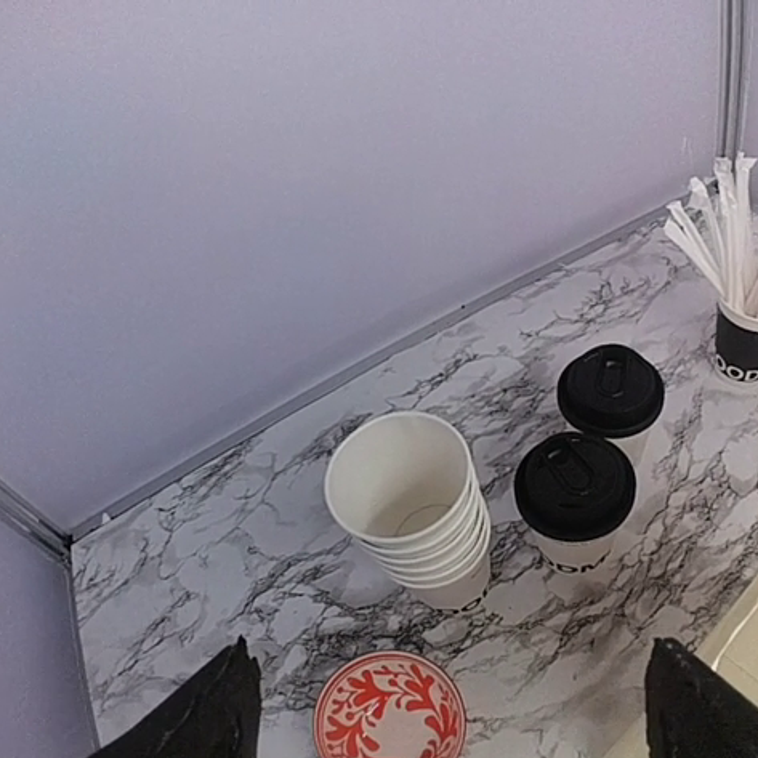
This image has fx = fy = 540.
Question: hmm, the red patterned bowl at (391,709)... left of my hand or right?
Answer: left

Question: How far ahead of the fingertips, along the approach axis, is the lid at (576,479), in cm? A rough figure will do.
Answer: 25

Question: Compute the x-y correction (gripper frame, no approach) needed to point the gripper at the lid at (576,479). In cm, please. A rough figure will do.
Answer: right by 9; down by 12

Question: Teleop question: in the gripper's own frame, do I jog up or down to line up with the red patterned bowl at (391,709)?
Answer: down

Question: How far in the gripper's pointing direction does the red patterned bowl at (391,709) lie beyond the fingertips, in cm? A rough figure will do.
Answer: 18

